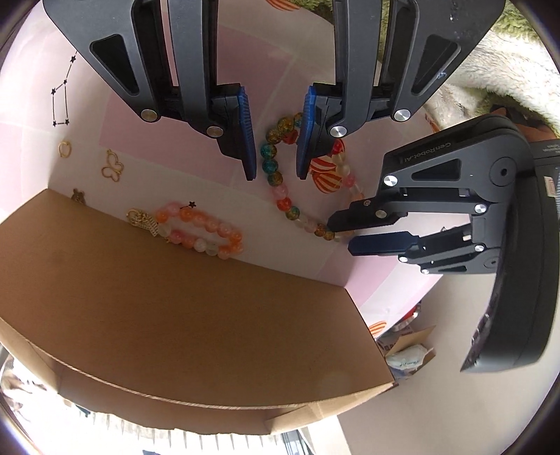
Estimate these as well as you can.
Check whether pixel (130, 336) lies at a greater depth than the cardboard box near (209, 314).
no
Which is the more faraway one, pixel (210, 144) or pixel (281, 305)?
pixel (281, 305)
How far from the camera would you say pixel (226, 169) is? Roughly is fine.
approximately 15 cm
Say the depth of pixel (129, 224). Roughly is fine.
approximately 14 cm
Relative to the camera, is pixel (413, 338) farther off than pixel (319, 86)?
yes
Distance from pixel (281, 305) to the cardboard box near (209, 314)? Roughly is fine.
approximately 6 cm
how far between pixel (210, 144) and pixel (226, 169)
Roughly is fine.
approximately 2 cm
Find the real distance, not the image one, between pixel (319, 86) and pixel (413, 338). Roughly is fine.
approximately 115 cm
